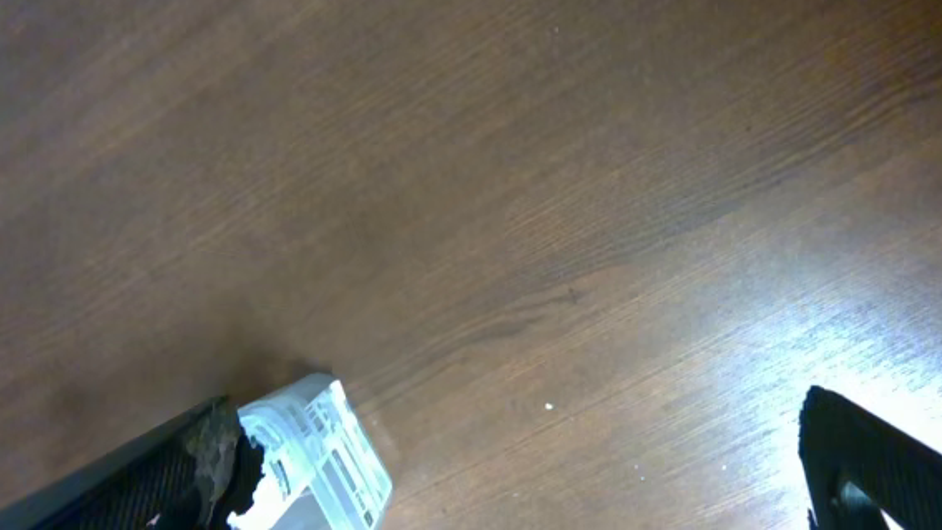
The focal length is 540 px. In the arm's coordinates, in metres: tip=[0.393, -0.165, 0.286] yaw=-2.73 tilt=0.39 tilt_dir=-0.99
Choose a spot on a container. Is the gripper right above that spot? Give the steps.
Container: pixel (326, 487)
Going straight down, the gripper lands at: (530, 258)
Offset right in the picture: about -0.118 m
Offset up in the picture: about -0.131 m
Picture right, in the arm's axes = (cos(yaw), sin(yaw)) = (cos(-2.73), sin(-2.73)) = (-0.916, -0.400)
Picture up, in the arm's axes = (-sin(yaw), cos(yaw)) = (0.400, -0.916)
Move = offset right * picture right + offset up * picture up = -0.118 * (-0.916, -0.400) + (-0.131) * (0.400, -0.916) = (0.056, 0.167) m
Goal = tip + move = (0.393, -0.165) + (0.056, 0.167) = (0.449, 0.002) m
Distance to move = sqrt(0.056^2 + 0.167^2) = 0.176 m
Lined up (within 0.02 m)? 0.176 >= 0.02, so no
